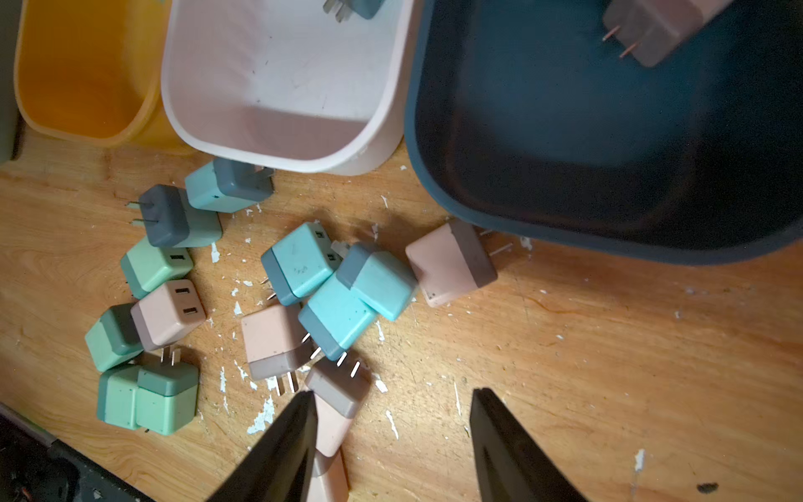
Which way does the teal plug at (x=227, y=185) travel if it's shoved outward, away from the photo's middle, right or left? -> left
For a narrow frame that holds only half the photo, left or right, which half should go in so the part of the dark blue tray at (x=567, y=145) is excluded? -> left
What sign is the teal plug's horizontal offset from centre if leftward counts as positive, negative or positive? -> positive
